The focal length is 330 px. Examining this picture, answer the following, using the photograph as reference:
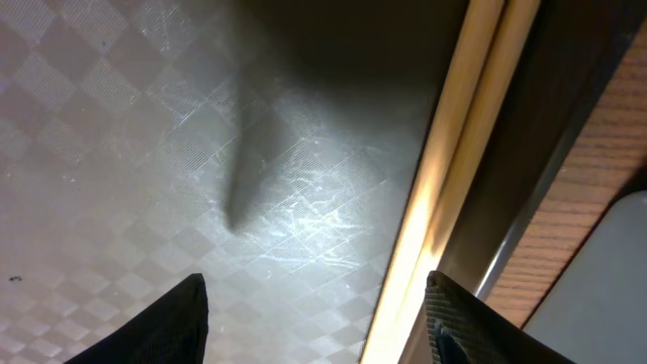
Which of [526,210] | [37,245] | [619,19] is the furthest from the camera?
[37,245]

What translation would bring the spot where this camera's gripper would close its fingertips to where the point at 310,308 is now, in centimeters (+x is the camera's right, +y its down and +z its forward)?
(-0.4, 1.7, 3.6)

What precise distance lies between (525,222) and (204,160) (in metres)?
0.097

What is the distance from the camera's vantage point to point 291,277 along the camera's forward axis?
4.82 inches

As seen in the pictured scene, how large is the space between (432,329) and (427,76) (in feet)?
0.236

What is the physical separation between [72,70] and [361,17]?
77 millimetres

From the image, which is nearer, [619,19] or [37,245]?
[619,19]

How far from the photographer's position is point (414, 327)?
12.6 centimetres

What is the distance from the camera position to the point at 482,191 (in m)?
0.096

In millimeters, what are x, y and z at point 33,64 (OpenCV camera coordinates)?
(-76, -31, 86)

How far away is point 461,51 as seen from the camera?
78 millimetres

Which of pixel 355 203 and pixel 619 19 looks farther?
pixel 355 203

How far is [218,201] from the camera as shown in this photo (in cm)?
10.6

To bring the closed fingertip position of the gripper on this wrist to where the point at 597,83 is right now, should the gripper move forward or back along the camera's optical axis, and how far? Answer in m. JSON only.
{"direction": "back", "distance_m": 0.017}

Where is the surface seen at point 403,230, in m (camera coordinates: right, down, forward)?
(0.027, 0.016, 0.105)

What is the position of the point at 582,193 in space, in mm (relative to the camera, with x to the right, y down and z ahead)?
(79, 4, 98)

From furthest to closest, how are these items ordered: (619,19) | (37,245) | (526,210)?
(37,245) > (526,210) > (619,19)

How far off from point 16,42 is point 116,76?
2.5cm

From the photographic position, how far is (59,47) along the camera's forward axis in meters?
0.084

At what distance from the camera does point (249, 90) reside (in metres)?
0.087

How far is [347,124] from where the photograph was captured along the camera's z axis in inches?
3.55

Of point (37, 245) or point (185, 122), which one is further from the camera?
point (37, 245)

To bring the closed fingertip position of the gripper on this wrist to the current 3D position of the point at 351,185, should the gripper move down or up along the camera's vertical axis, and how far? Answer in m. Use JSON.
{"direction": "up", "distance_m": 0.033}

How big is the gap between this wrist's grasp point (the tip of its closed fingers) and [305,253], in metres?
0.024

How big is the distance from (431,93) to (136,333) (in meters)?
0.087

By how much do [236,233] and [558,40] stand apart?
0.105 meters

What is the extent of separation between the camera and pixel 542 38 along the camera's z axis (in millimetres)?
75
